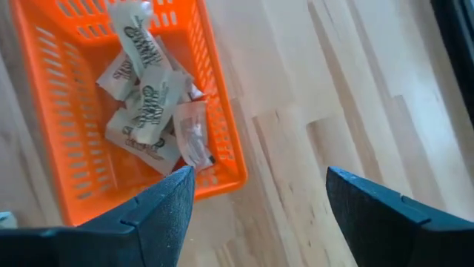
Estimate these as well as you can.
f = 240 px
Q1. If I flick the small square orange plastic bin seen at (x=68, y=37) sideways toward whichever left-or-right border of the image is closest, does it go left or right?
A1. left

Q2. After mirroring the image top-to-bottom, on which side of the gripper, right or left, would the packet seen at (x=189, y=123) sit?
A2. left

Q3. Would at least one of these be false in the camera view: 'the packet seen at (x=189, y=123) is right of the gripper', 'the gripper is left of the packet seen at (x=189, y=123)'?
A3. yes

